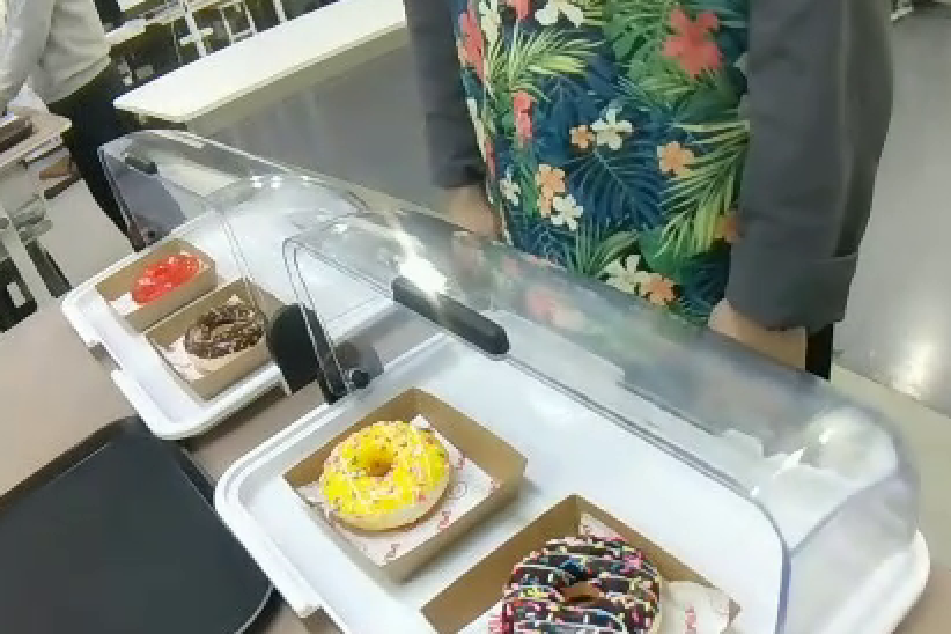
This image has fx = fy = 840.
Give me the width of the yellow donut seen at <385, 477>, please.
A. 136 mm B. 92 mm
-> B
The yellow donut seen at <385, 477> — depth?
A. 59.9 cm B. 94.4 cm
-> A
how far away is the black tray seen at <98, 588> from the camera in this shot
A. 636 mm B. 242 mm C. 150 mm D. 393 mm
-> A
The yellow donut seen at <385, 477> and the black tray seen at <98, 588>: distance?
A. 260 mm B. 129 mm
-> A
